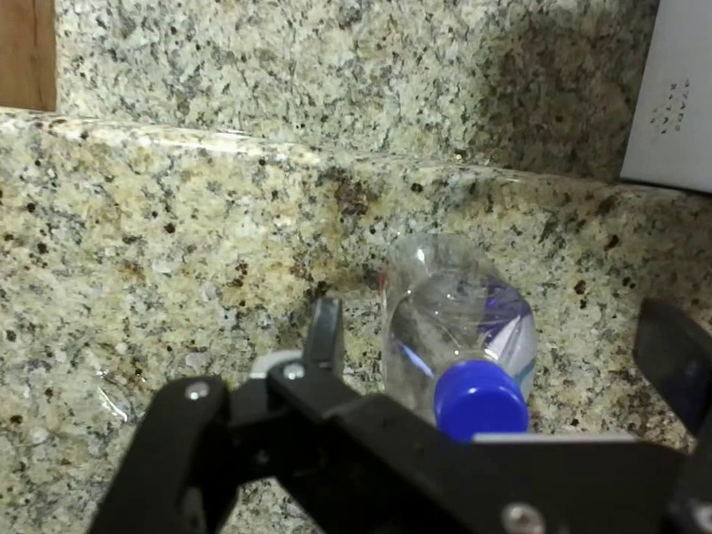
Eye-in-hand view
**Question:** Point (639,208) is how far from the camera?
**Answer:** The camera is 32.9cm from point (639,208).

**Question:** Given 6cm, is point (328,351) nearer the camera than that? True or false?
**Answer:** false

**Question:** Report the depth value at point (656,343).
**Answer:** Somewhere near 14.5cm.

**Question:** Tell me the distance from the camera to point (626,246).
**Answer:** The camera is 33.4cm from point (626,246).

**Question:** How far does the camera sit from point (634,282)?
**Answer:** Somewhere near 33.9cm.

**Question:** camera to point (350,24) distance pls
**Answer:** About 42.5cm from the camera.

**Question:** camera to point (308,87) distance pls
**Answer:** Close to 43.2cm.

